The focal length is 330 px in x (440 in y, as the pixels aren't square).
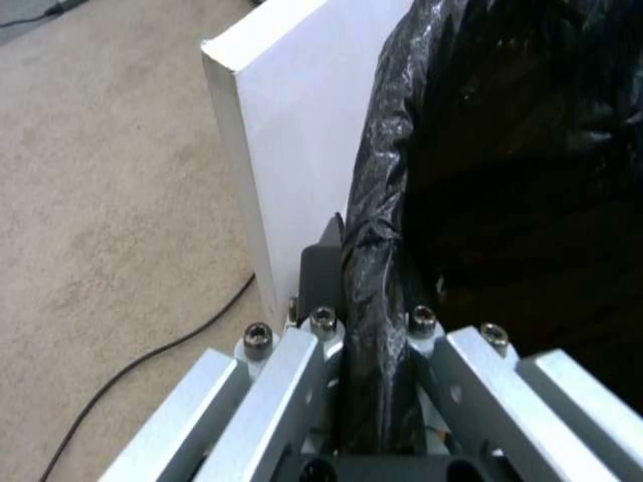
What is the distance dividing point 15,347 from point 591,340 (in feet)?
2.541

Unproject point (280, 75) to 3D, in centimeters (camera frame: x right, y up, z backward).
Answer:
(-2.6, 7.5, -19.8)

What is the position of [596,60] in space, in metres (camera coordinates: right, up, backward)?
(0.136, 0.068, -0.162)

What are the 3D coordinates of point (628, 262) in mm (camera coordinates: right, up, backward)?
(176, -9, -189)

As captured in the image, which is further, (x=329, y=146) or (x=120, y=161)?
(x=120, y=161)

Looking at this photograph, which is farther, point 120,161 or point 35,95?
point 35,95

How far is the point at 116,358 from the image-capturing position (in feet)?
1.755

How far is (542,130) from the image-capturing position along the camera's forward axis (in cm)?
17.9

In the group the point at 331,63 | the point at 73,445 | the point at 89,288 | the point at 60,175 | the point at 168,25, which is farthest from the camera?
the point at 168,25

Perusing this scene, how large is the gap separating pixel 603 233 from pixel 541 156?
0.051 m

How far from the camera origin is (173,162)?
2.432 feet

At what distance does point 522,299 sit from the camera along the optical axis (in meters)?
0.209

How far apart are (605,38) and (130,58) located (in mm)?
1095

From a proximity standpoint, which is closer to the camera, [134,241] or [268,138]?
[268,138]

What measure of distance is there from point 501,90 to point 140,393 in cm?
55.9

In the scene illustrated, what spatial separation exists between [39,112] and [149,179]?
0.399 m

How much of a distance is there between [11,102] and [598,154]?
3.991ft

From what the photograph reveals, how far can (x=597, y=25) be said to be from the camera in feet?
0.516

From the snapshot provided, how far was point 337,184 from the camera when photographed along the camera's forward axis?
320mm

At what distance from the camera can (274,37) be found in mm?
184

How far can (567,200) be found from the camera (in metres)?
0.190

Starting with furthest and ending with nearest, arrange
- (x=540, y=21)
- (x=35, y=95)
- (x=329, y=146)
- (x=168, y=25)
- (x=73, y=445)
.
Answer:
(x=168, y=25)
(x=35, y=95)
(x=73, y=445)
(x=329, y=146)
(x=540, y=21)

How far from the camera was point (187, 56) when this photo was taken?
0.937 m
